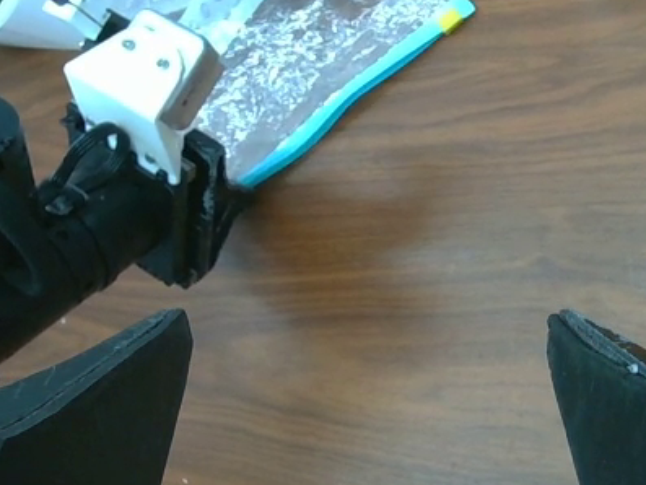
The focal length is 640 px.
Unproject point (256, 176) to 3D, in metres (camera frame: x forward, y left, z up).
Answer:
(0.449, 0.046, 0.046)

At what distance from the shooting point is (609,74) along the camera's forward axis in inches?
13.44

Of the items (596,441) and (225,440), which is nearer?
(596,441)

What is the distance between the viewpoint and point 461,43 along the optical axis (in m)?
0.395

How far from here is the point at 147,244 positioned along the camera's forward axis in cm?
34.0

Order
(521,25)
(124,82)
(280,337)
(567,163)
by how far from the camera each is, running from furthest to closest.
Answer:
(280,337), (521,25), (567,163), (124,82)

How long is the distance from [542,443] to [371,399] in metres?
0.102

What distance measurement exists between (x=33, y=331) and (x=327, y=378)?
6.79 inches

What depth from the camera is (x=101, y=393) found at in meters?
0.102

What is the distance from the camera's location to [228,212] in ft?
1.384

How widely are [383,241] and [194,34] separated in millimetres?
168

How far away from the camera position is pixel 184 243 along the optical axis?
364 mm

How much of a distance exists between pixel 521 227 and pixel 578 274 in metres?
0.041

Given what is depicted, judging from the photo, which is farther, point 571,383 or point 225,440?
point 225,440

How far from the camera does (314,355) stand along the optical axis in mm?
406

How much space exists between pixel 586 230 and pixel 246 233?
230 mm

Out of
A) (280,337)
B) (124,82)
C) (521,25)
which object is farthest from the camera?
(280,337)

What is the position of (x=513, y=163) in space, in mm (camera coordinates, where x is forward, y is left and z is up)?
(361, -109, 45)

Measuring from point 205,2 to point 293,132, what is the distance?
0.116 metres

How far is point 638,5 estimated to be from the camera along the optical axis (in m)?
0.340

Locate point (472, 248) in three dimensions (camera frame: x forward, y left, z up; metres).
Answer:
(0.364, -0.086, -0.003)

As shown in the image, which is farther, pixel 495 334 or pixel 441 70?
pixel 441 70

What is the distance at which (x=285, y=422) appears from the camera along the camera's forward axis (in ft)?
1.336
